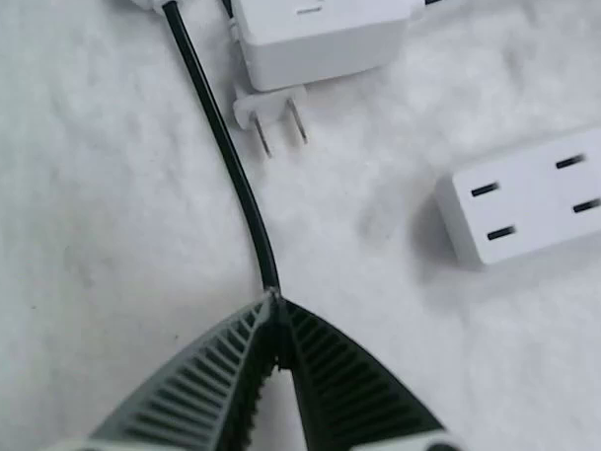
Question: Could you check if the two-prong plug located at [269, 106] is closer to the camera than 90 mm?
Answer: no

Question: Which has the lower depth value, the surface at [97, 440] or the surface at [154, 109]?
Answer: surface at [97, 440]

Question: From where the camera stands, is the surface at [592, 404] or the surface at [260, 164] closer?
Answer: surface at [592, 404]

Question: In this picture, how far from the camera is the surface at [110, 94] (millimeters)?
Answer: 170

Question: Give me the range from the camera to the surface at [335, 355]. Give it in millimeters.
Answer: 105

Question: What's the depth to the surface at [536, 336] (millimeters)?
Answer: 124

